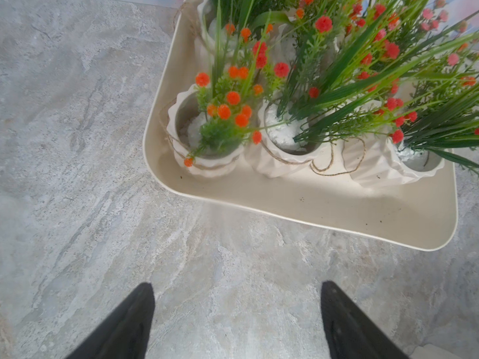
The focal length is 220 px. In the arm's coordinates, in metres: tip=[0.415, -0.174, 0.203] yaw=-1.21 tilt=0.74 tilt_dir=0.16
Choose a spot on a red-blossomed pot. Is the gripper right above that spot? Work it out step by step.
Red-blossomed pot: pixel (210, 166)
Where the gripper would land: (211, 248)
Gap right in the image ≈ -0.008 m
Gap up in the image ≈ 0.078 m
Image right, in the arm's axes = (cos(yaw), sin(yaw)) = (cos(-1.21), sin(-1.21)) = (0.353, -0.936)
Image up, in the arm's axes = (-sin(yaw), cos(yaw)) = (0.936, 0.353)
Move = gap right * image right + gap up * image up = -0.008 * (0.353, -0.936) + 0.078 * (0.936, 0.353) = (0.070, 0.035) m
New position = tip + move = (0.415, -0.174) + (0.070, 0.035) = (0.485, -0.139) m
Length of the move = sqrt(0.070^2 + 0.035^2) = 0.078 m
Lined up (within 0.02 m)? 0.078 >= 0.02, so no
